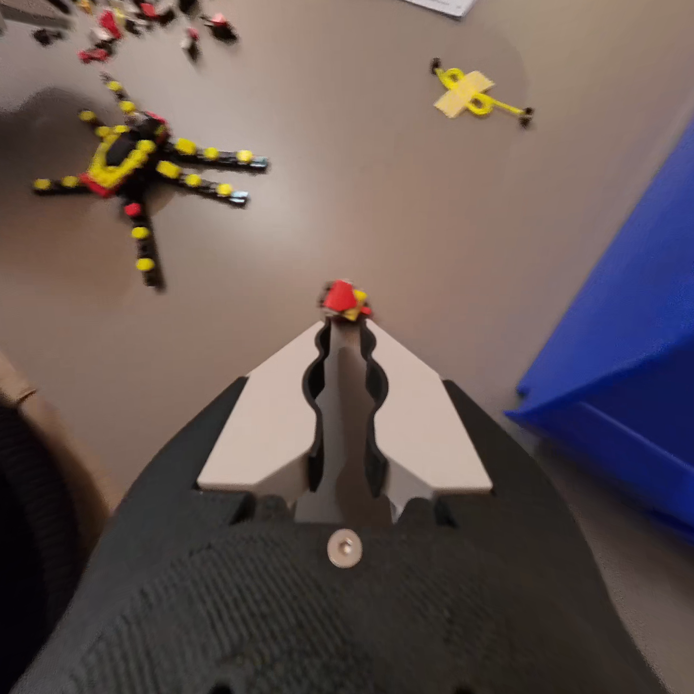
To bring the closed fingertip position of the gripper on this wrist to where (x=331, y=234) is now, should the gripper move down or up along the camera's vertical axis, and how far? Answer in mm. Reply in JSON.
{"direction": "up", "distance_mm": 54}

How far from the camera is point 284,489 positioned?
68mm

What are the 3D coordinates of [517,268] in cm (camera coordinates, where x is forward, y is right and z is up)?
(16.0, 9.4, 4.3)

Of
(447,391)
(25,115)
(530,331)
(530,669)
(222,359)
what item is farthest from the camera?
(25,115)

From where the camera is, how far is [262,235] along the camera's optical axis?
184mm

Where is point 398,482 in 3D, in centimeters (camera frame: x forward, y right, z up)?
(7.0, 1.2, -3.2)

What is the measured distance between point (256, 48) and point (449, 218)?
0.635 feet

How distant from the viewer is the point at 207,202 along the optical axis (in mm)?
194

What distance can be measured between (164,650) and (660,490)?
5.31 inches

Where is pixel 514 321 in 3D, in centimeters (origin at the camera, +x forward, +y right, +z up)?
(15.5, 8.9, 1.4)

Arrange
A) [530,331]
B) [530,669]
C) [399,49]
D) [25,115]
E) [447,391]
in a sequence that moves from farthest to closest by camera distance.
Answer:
[25,115]
[399,49]
[530,331]
[447,391]
[530,669]

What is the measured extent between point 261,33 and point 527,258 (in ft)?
0.816

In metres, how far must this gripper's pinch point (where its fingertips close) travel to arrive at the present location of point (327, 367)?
0.031

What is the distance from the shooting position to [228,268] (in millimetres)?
184

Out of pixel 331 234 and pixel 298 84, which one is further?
pixel 298 84

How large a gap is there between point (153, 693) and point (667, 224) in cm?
16.5

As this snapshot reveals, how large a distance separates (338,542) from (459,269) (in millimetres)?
152

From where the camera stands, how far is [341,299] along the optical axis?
0.496 feet

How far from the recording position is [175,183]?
200mm

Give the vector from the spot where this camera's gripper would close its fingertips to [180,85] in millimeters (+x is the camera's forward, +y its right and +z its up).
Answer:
(62, -123, 178)

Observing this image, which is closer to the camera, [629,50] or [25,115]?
[629,50]

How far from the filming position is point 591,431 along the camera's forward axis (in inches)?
3.83

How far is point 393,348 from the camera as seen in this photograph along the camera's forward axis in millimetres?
109

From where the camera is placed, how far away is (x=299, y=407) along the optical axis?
83mm

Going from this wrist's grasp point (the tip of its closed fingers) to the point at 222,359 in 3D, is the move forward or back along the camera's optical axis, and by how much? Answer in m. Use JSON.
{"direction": "forward", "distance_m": 0.021}

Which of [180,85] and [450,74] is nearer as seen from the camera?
[450,74]

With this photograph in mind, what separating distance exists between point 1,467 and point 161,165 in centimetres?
21.3
